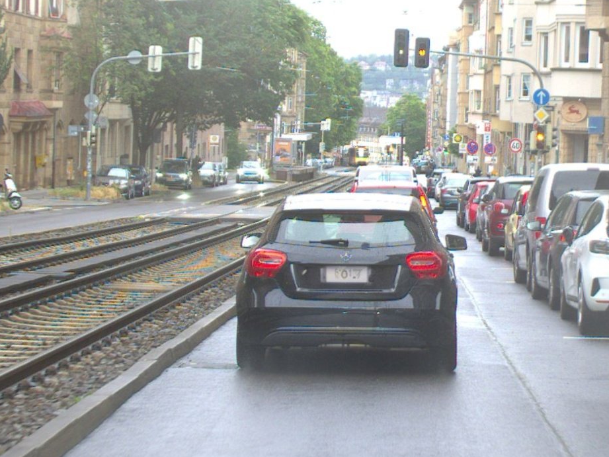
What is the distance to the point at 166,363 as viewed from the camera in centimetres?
1932

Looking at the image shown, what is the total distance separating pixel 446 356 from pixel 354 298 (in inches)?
32.5

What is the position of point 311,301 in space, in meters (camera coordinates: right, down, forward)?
(0.05, 0.56, 17.29)

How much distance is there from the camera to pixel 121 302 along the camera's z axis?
31060 mm

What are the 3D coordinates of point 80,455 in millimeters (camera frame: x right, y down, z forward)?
(-1244, 1253, 12631)

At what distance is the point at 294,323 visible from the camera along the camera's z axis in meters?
17.3

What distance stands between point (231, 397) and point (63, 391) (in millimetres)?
1279

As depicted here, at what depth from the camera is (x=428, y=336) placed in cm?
1709

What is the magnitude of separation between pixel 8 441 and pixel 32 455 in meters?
1.57

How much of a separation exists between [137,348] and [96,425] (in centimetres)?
817

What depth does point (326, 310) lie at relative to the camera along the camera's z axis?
1730 centimetres

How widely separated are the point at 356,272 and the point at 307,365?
87cm

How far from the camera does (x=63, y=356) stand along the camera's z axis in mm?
20991

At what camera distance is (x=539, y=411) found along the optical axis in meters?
15.9

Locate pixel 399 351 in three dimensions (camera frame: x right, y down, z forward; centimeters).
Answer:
(72, 93, 1716)

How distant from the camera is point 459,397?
1687cm

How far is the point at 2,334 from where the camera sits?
22.8m

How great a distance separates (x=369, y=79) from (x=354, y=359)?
2131mm
